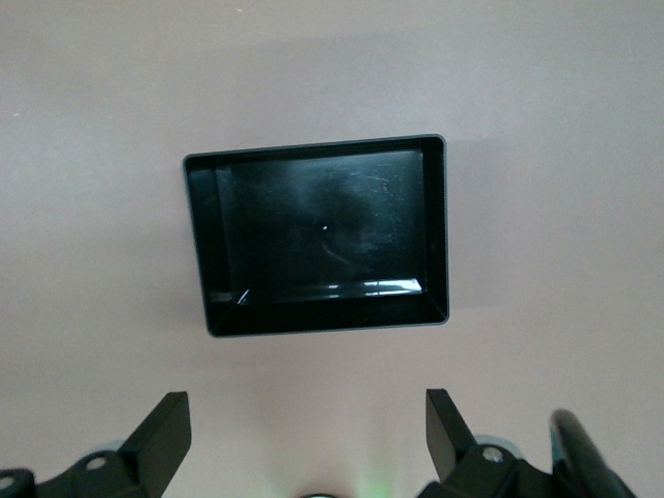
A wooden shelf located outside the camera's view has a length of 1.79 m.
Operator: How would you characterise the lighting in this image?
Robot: The lighting is soft and somewhat dim, with a few bright reflections.
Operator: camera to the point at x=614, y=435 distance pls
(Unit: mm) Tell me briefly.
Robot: Looks like 658 mm.
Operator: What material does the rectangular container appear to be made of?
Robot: Glossy black plastic
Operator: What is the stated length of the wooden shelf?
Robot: The stated length of the wooden shelf is 1.79 m.
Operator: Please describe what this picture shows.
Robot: An empty black rectangular tray rests on a plain, pale surface, with dark gripper fingers visible along the bottom edge.
